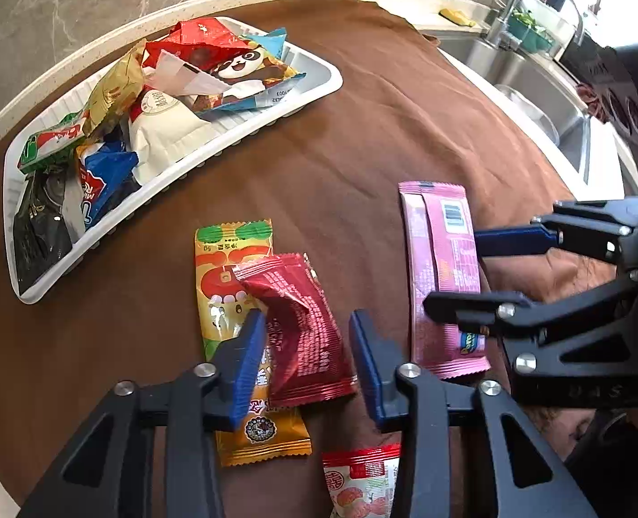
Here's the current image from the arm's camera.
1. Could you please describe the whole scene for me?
Black gripper jaws with blue tips reach over a brown cloth where several colourful snack packets are lying. A white basket at the upper left holds more wrapped snacks, and a metal sink is visible at the upper right.
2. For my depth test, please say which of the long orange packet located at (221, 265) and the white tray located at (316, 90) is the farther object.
white tray
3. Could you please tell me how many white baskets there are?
One white basket.
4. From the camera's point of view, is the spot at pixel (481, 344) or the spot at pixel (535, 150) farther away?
spot at pixel (535, 150)
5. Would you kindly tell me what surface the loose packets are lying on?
A brown cloth.
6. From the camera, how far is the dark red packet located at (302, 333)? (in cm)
11.0
